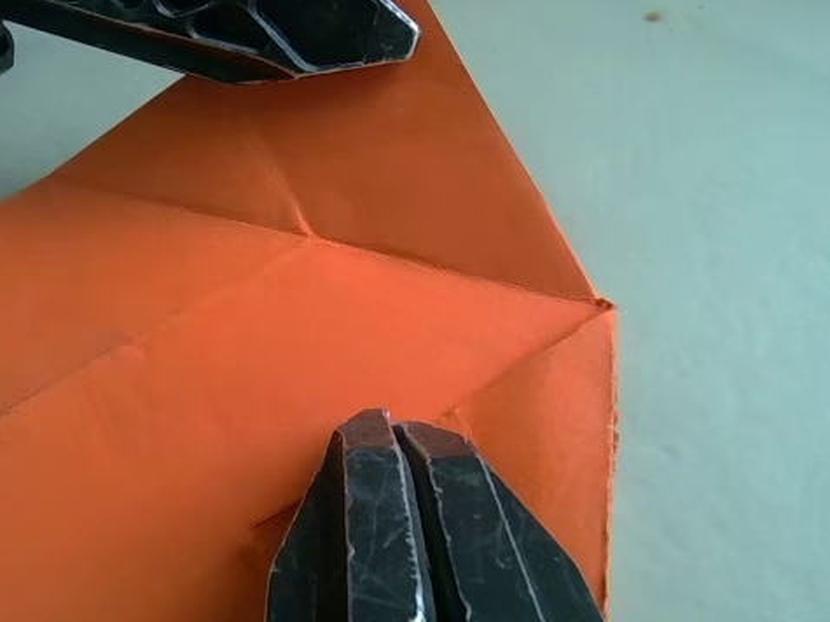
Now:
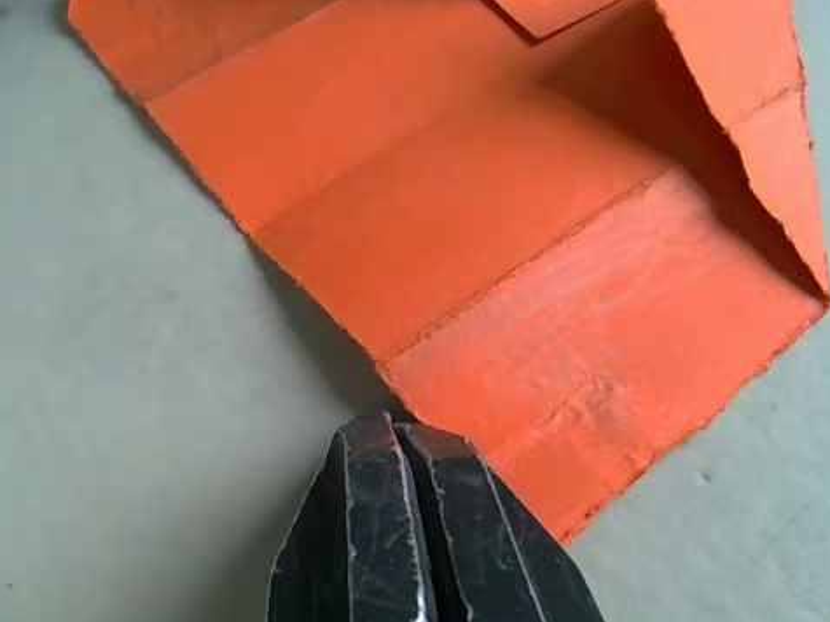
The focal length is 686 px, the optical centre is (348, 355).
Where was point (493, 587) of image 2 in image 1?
on the gripper
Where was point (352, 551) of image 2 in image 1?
on the gripper
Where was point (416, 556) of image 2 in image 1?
on the gripper
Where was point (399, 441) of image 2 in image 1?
on the gripper
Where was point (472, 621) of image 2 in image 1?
on the gripper
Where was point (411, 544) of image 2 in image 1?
on the gripper
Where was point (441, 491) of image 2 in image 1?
on the gripper
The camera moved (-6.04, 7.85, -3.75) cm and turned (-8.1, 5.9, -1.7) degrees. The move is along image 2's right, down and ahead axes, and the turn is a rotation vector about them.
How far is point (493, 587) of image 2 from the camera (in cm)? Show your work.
Same point in image 1: it moves with the camera, so can't triangulate
Estimated depth ~ 6.3 cm
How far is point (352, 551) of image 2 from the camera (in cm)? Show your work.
Same point in image 1: it moves with the camera, so can't triangulate
Estimated depth ~ 6.5 cm
